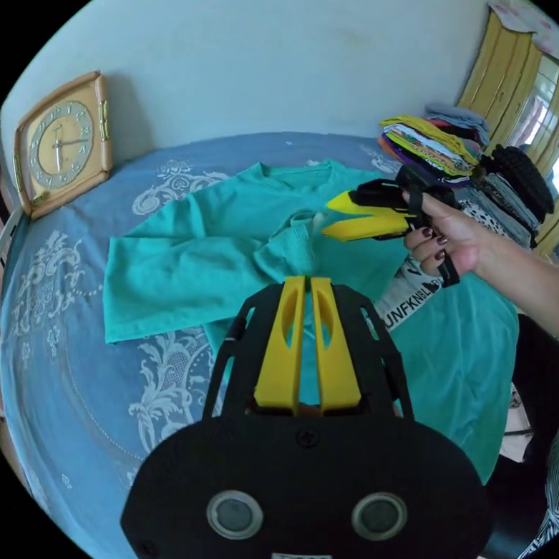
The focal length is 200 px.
Guess how far the point at [226, 228] is from the lens.
approx. 58.9 cm
Where along the depth axis is the point at [133, 361], counting from the camera?
approx. 36.5 cm
What depth would a depth sensor at the camera report for the point at [174, 415]?
approx. 31.5 cm
What is the distance between the camera and the point at [165, 141]?
approx. 86.4 cm
how far apart the point at [309, 449] and the point at [226, 228]
approx. 60.4 cm
Could you estimate how much farther the point at [155, 296] is from the camera than the point at [309, 449]?
approx. 39.2 cm
What distance is there between the point at [261, 187] and the point at [174, 415]?
approx. 73.3 cm
How far does the point at [261, 187] lie from the point of view of this shot?
approx. 71.0 cm
